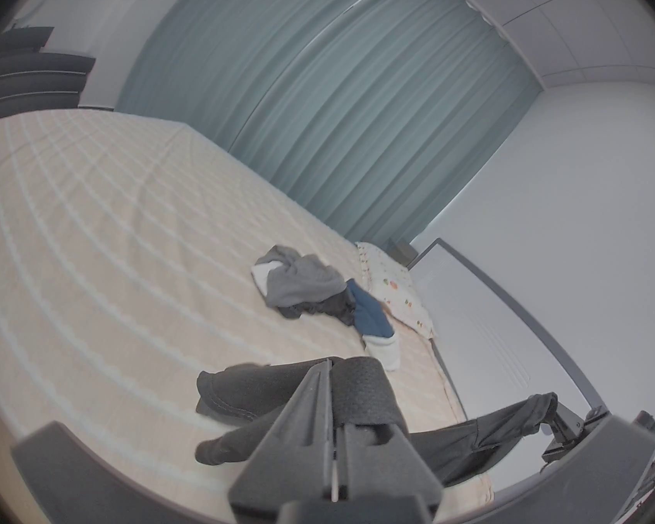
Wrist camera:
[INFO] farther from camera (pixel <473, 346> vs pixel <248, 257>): pixel <473, 346>
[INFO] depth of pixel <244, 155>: 56.8 inches
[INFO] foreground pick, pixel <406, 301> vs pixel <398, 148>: pixel <406, 301>
